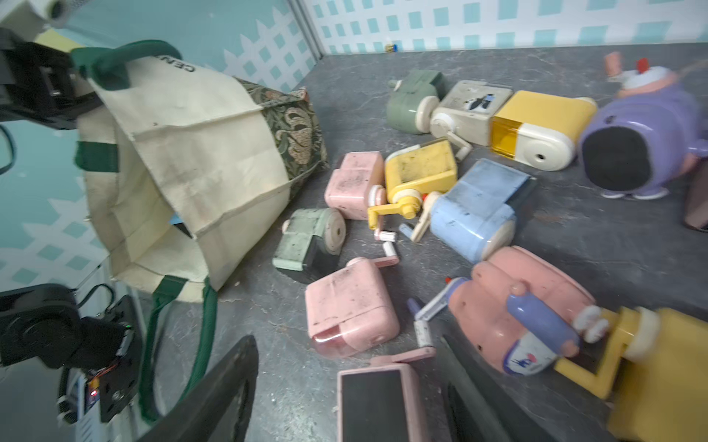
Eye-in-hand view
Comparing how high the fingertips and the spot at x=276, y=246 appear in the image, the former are lower.
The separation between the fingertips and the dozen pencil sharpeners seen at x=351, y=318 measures 6.0 inches.
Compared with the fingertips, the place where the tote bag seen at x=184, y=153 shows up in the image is higher.
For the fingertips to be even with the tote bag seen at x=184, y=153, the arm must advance 8.8 inches.
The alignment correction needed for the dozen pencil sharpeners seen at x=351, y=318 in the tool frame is 0.1 inches right and 4.0 inches down.
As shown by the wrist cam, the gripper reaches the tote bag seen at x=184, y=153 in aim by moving up.
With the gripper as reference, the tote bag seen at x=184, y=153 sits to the left.
